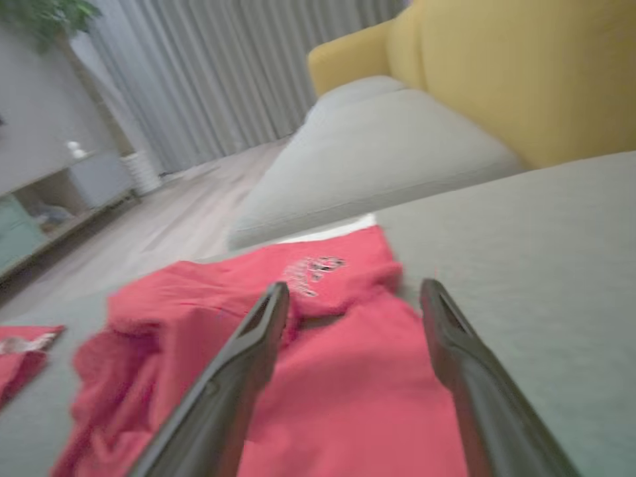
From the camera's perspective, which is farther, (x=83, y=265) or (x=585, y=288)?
(x=83, y=265)

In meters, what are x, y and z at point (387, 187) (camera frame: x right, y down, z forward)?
(0.116, -0.084, 0.545)

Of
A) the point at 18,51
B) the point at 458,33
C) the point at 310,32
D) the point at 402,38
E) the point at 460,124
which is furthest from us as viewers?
the point at 310,32

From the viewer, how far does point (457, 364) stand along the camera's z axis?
7.2 cm

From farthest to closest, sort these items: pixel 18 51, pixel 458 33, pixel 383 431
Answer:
pixel 18 51 > pixel 458 33 > pixel 383 431

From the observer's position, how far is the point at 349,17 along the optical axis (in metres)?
3.097

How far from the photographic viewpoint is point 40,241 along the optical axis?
2.068 meters

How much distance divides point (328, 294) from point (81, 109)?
3.645 meters

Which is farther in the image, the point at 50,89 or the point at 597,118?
the point at 50,89

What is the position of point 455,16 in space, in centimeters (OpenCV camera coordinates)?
(35.6, -57.5, 84.9)

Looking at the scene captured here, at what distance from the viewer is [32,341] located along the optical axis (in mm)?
343

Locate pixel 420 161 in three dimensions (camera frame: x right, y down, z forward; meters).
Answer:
(0.176, -0.133, 0.559)

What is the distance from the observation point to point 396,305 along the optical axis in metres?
0.186

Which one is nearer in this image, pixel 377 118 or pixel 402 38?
pixel 377 118

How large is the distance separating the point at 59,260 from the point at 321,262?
254.8cm

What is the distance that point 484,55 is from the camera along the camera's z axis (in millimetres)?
691

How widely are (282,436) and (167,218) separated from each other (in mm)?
2291

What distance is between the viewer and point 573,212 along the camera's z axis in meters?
0.250

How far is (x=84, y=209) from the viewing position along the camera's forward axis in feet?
8.184

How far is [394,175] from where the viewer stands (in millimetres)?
555

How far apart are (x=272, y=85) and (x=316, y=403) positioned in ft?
11.998

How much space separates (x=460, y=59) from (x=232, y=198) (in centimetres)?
157.1

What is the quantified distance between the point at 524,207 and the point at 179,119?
3928mm
